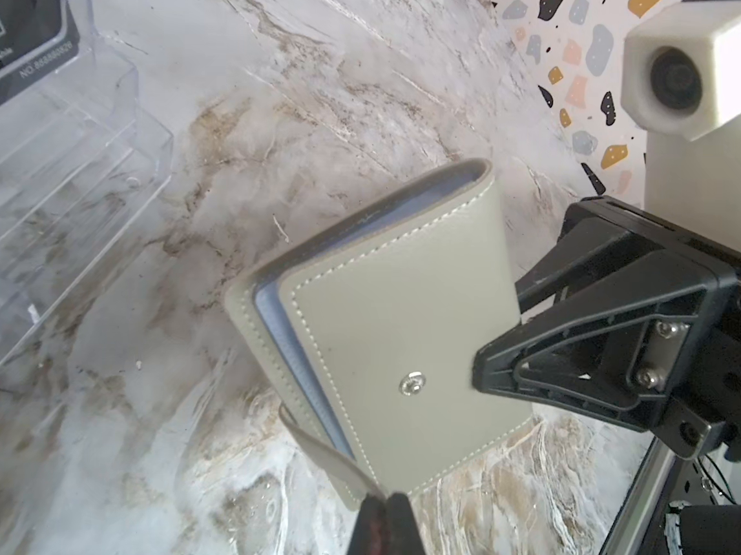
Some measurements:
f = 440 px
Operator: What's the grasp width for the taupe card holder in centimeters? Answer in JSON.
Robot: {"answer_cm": 7.9}
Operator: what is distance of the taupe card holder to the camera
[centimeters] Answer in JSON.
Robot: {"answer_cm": 11.9}
